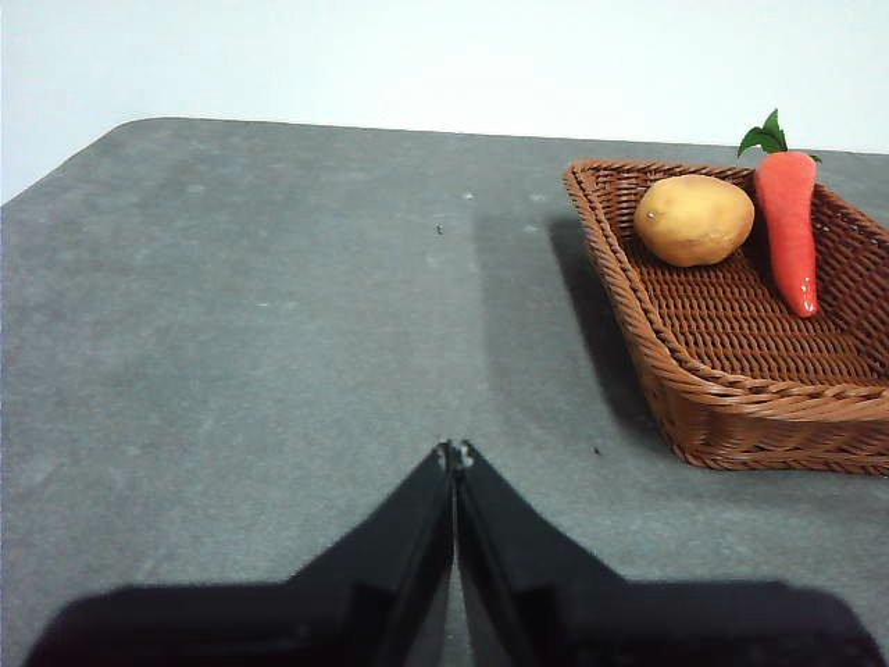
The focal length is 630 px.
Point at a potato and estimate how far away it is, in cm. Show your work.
Pixel: (692, 218)
Edges: (634, 220), (752, 220)
Span in pixels = 752 - 634 = 118 px
Actual span ≈ 7.8 cm
Depth = focal length * actual span / span in pixels = 630 * 7.8 / 118 = 41.6 cm
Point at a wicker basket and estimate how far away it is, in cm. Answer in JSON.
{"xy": [752, 385], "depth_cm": 24.4}
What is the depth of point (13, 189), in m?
0.754
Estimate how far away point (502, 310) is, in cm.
40.2
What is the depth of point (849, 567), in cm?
25.3
